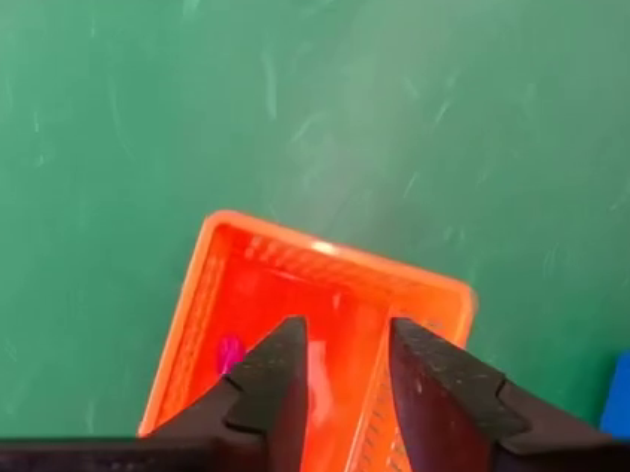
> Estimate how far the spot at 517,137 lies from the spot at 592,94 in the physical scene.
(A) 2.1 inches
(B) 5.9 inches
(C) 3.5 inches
A
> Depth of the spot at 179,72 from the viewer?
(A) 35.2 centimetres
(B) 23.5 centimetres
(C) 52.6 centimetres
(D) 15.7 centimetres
B
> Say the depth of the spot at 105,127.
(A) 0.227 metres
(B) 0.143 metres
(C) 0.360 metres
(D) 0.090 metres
A
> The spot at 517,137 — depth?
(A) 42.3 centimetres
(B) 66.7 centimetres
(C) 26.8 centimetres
C
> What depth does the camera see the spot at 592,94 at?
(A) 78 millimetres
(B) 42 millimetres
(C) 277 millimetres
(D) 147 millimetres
C
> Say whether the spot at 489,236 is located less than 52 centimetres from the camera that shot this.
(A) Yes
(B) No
A
